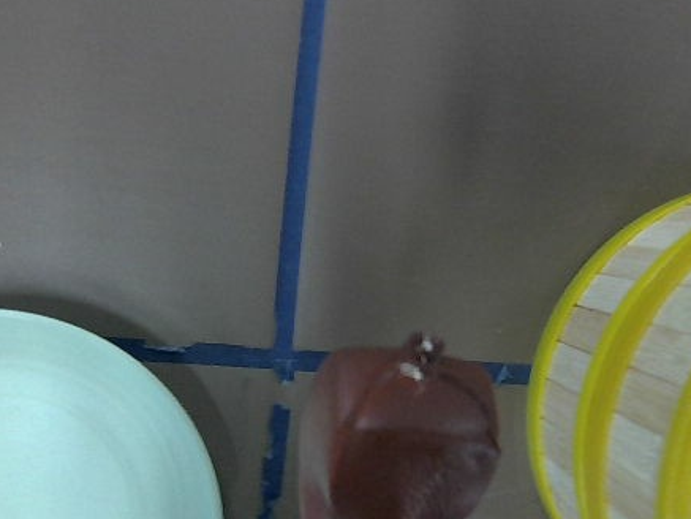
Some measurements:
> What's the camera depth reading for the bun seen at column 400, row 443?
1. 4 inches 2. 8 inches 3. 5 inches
3.
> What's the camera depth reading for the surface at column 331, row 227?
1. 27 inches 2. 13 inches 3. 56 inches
2.
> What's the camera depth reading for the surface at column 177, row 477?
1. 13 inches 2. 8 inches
1.
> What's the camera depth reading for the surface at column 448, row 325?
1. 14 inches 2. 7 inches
1.
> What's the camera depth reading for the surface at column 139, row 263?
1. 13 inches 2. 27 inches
1.
